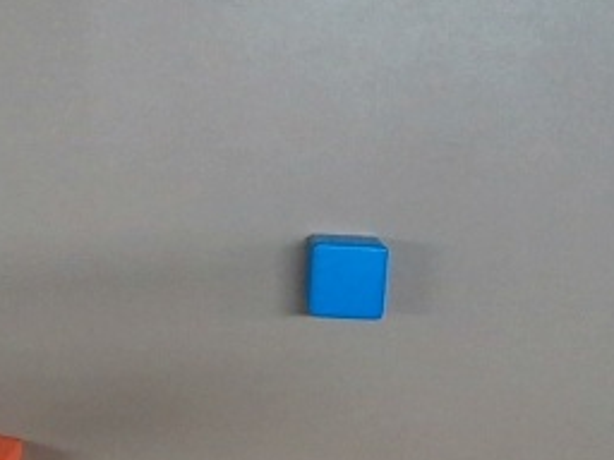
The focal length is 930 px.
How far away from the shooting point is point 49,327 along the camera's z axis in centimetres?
65.6

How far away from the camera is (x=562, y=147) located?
2.155 ft

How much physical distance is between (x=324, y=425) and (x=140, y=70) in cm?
28.5

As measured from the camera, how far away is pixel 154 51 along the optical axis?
0.64m

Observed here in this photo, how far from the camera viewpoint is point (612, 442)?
0.69 metres

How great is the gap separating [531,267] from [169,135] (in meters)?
0.27

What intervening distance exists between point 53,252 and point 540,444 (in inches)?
14.98

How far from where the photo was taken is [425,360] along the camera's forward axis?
672mm

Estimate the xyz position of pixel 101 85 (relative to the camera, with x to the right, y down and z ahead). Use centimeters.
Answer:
(-14.1, -9.9, 63.7)

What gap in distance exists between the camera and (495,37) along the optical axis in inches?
25.39

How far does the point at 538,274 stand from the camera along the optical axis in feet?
2.19

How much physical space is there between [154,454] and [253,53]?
0.972 ft

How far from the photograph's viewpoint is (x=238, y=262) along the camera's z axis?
0.66 m

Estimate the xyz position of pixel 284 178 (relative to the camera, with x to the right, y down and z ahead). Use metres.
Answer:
(-0.017, -0.035, 0.651)

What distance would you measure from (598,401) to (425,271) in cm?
16.1

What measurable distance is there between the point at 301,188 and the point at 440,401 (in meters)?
0.19

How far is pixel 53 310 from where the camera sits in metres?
0.66

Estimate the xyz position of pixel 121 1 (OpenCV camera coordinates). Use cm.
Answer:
(-12.6, -15.4, 63.0)
